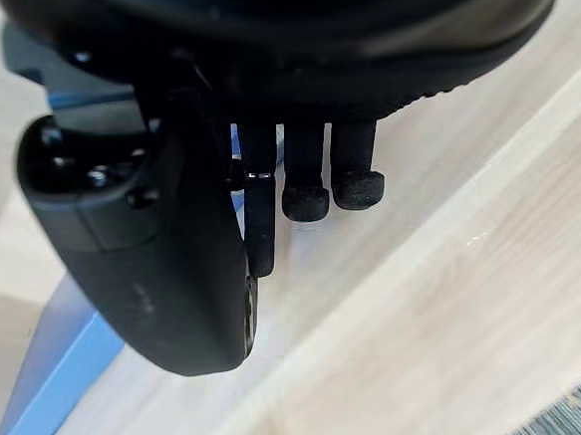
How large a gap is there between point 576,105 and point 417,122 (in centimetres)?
7.1

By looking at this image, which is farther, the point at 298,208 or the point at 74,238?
the point at 298,208

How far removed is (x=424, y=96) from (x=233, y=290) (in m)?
0.062

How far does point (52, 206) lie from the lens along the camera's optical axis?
0.144 feet

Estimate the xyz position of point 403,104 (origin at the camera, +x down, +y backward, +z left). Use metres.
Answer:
(-0.027, -0.071, -0.026)

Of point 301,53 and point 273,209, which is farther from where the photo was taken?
point 273,209

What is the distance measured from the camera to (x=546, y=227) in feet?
0.453

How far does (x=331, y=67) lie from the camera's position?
1.98 inches

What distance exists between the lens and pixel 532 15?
0.168ft

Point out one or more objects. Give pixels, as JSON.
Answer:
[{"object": "blue folder", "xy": [55, 370]}]

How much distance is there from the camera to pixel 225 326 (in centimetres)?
7.6

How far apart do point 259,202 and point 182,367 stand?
72 millimetres

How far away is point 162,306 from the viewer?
0.061 metres

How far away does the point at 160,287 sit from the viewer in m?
0.057

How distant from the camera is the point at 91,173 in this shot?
46 mm

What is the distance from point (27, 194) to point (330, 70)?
51mm

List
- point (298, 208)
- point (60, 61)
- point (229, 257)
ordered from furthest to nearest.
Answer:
1. point (298, 208)
2. point (229, 257)
3. point (60, 61)

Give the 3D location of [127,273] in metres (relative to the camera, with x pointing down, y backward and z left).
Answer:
(0.010, -0.053, 0.029)
